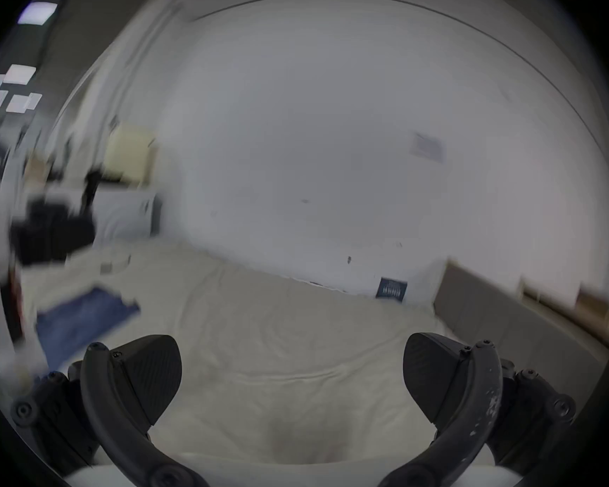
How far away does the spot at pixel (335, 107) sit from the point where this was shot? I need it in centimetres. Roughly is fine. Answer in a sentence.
Relative to the camera, the spot at pixel (335, 107) sits at a depth of 106 centimetres.
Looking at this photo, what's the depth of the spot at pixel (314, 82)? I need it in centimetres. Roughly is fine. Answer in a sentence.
Along the camera's viewing axis, the spot at pixel (314, 82) is 105 centimetres out.
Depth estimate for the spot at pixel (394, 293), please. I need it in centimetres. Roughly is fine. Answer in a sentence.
The depth of the spot at pixel (394, 293) is 113 centimetres.
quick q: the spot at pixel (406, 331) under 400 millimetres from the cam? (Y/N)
N
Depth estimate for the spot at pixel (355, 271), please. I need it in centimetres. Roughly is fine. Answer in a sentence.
The spot at pixel (355, 271) appears at a camera distance of 117 centimetres.
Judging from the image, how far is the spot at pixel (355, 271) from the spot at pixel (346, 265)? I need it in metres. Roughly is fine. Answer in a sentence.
Between the spot at pixel (355, 271) and the spot at pixel (346, 265), the distance is 0.07 metres.
